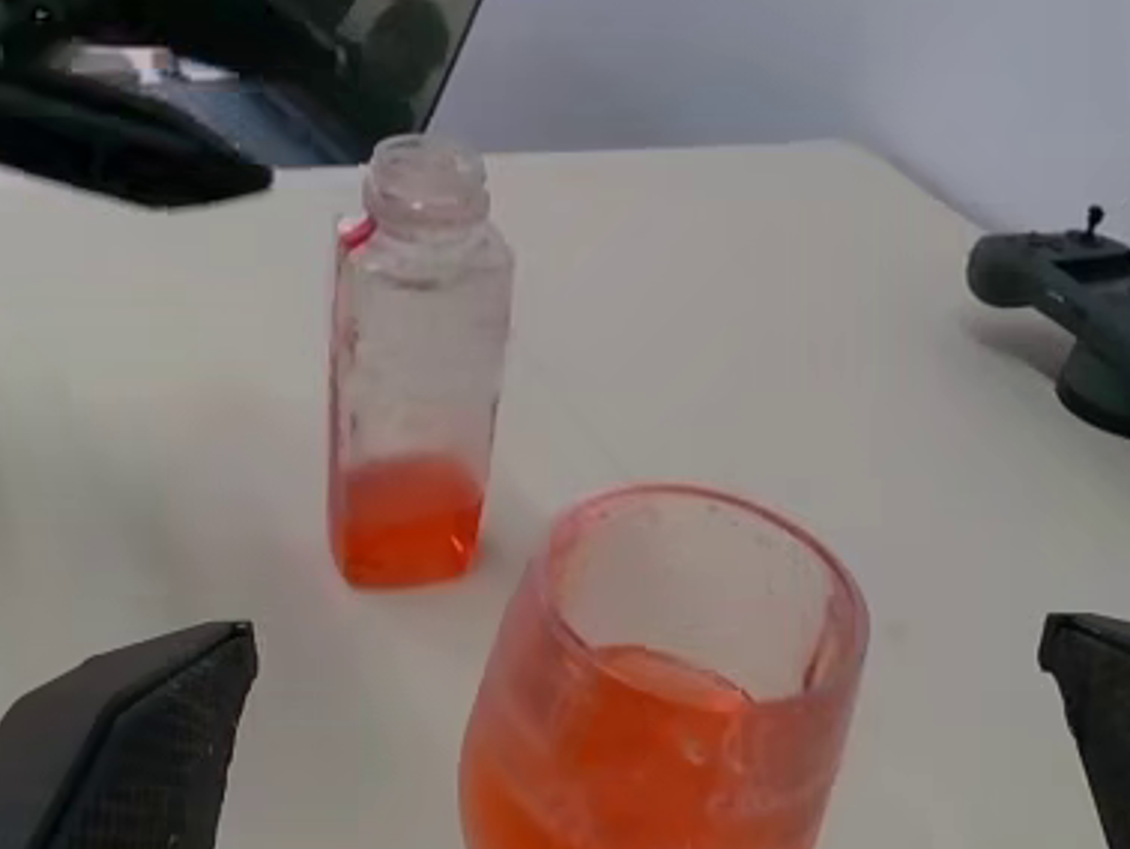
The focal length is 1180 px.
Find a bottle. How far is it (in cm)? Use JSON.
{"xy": [420, 306], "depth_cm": 37.5}
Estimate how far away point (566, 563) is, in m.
0.219
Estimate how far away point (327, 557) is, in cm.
45.5
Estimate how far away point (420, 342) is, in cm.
38.2
